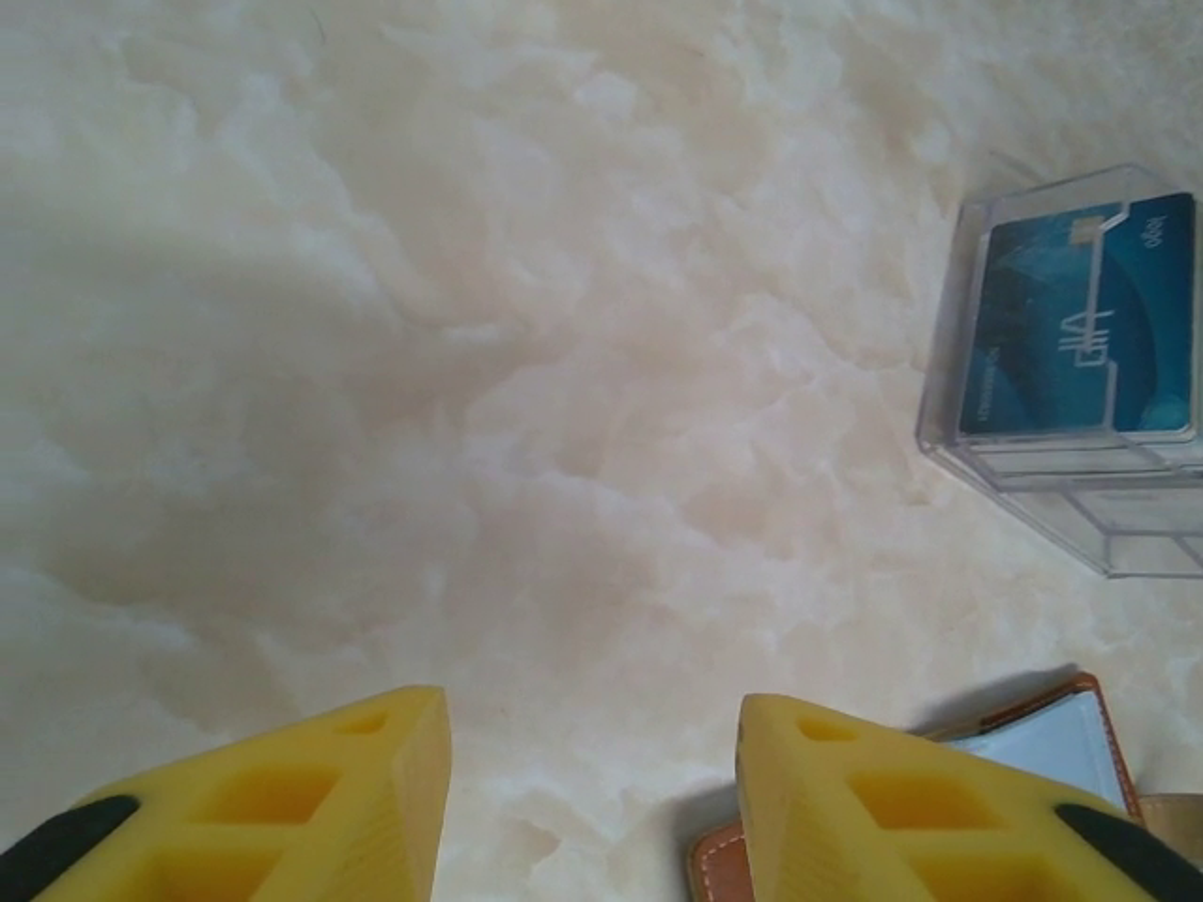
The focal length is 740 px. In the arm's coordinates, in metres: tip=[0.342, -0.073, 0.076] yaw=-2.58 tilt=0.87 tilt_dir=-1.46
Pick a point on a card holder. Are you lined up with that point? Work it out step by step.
Card holder: pixel (1061, 743)
Going straight down, the gripper lands at: (449, 712)
Offset right in the picture ≈ 0.174 m
Offset up in the picture ≈ -0.009 m
Picture right, in the arm's axes = (cos(yaw), sin(yaw)) = (cos(-2.58), sin(-2.58)) = (-0.846, -0.533)
Picture up, in the arm's axes = (-sin(yaw), cos(yaw)) = (0.533, -0.846)
Move = offset right × picture right + offset up × picture up = 0.174 × (-0.846, -0.533) + (-0.009) × (0.533, -0.846) = (-0.152, -0.085) m
Target = tip + move = (0.342, -0.073) + (-0.152, -0.085) = (0.190, -0.158) m
Distance to move = √((-0.152)² + (-0.085)²) = 0.174 m
Lined up (within 0.02 m)? 0.174 ≥ 0.02, so no
